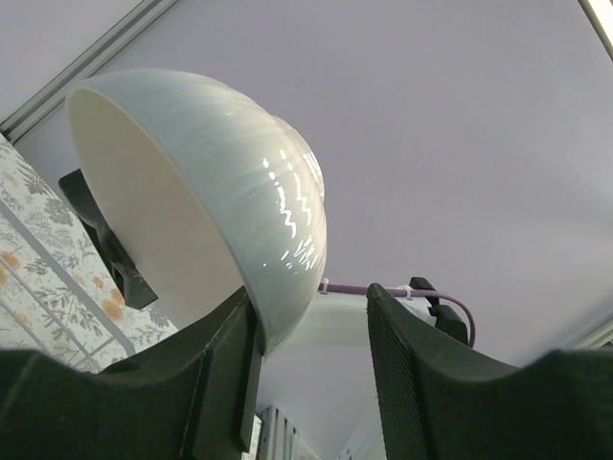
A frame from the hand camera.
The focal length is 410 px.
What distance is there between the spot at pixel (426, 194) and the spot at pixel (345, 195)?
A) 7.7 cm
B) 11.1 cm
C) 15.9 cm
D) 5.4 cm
C

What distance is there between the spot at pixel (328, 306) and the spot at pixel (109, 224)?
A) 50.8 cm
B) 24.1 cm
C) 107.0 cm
B

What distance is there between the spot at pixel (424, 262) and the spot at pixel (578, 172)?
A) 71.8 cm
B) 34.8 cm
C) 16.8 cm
B

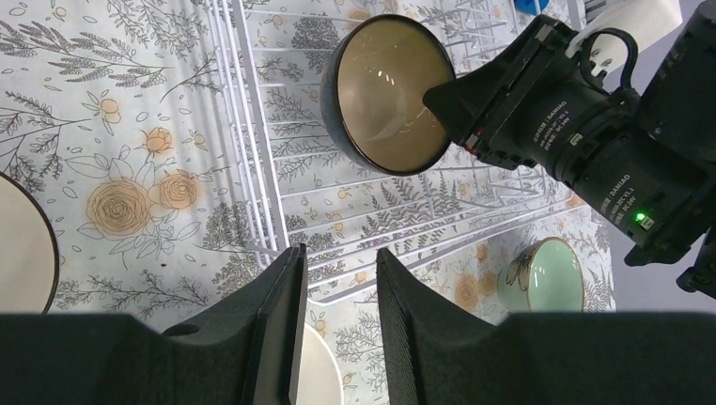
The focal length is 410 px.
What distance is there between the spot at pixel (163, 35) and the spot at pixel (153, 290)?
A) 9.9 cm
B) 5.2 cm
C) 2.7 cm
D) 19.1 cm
D

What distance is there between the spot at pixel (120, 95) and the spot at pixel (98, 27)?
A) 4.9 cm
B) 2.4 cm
A

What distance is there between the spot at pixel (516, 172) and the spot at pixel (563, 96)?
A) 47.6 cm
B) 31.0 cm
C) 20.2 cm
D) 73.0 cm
B

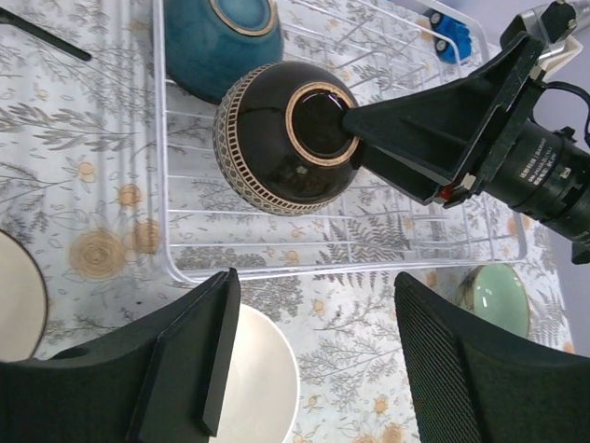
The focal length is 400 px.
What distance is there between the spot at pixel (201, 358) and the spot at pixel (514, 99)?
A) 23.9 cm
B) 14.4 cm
A

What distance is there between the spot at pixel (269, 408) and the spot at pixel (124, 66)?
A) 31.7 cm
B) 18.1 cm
A

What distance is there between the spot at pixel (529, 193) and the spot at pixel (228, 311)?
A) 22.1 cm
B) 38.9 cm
A

